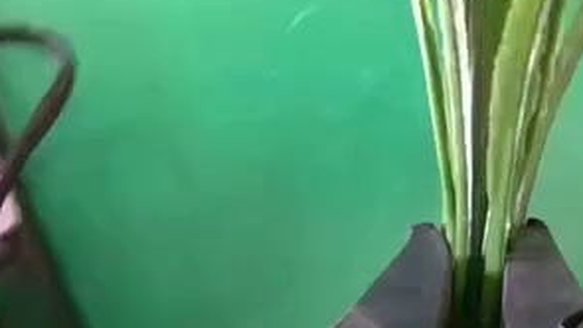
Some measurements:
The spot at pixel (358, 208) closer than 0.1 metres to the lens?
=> Nope
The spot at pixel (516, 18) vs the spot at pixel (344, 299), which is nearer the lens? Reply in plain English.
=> The spot at pixel (516, 18) is nearer.
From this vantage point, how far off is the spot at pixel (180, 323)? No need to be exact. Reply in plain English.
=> Estimated at 0.24 metres.
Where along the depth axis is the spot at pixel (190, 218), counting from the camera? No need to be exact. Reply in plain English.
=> I'd say 0.25 metres.
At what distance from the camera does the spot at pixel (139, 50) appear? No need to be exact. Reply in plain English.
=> Depth: 0.26 metres.
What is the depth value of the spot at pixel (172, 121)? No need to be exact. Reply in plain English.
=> I'd estimate 0.25 metres.
